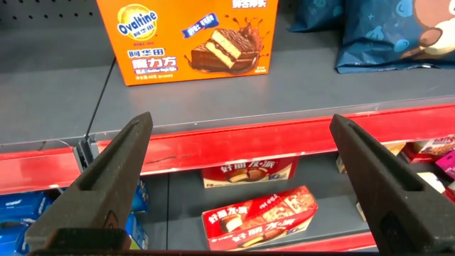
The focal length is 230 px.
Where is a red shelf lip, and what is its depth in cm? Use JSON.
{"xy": [40, 170], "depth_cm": 22.0}
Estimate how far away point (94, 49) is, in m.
0.36
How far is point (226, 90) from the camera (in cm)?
28.2
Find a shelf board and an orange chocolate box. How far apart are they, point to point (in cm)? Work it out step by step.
Shelf board: pixel (337, 221), depth ≈ 58.9 cm
Orange chocolate box: pixel (245, 224), depth ≈ 47.4 cm
Offset in the image plane ≈ 24.6 cm
Depth offset = 58.9 - 47.4 = 11.5 cm
Distance = sqrt(offset in the image plane^2 + depth offset^2) = sqrt(24.6^2 + 11.5^2) = 27.2 cm
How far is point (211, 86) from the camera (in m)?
0.29
